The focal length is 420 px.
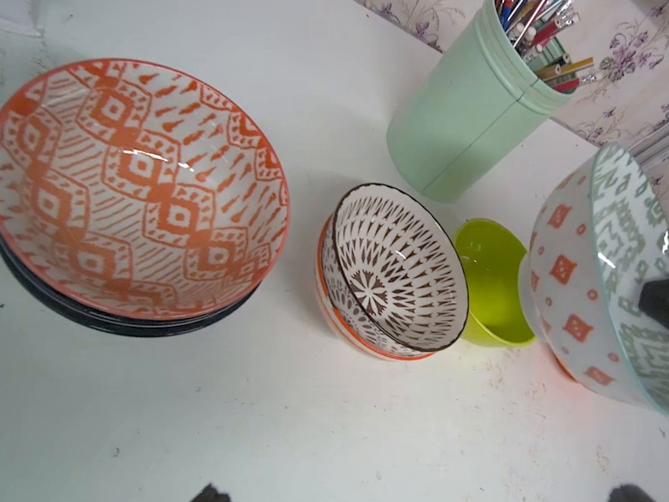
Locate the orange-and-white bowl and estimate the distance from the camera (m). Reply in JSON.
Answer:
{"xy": [135, 190], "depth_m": 0.255}

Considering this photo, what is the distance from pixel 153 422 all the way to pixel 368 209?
0.567 feet

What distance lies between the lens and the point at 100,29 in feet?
1.137

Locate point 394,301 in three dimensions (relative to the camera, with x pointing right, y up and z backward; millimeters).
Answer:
(46, -35, -312)

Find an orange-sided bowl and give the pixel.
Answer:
(330, 321)

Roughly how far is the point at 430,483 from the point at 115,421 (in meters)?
0.202

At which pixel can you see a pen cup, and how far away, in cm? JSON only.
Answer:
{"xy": [473, 111], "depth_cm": 33.9}

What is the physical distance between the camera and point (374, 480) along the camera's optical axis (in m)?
0.281

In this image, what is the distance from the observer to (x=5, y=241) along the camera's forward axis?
7.68 inches

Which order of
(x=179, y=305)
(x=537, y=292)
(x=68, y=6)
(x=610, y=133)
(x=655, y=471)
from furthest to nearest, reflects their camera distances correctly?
(x=610, y=133)
(x=655, y=471)
(x=68, y=6)
(x=179, y=305)
(x=537, y=292)

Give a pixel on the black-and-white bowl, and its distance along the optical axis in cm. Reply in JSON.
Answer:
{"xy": [390, 270], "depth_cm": 32.1}

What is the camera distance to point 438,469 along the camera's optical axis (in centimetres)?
30.2

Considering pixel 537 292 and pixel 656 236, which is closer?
pixel 537 292

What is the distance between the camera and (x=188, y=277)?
246mm

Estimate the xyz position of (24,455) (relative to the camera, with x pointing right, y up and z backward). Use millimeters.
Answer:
(-138, -89, -226)

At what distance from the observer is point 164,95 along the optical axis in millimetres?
239

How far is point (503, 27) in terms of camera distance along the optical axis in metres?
0.304

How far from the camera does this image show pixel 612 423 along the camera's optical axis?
40.5 centimetres

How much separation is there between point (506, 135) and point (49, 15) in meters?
0.336

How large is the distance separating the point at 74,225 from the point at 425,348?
18.7 centimetres
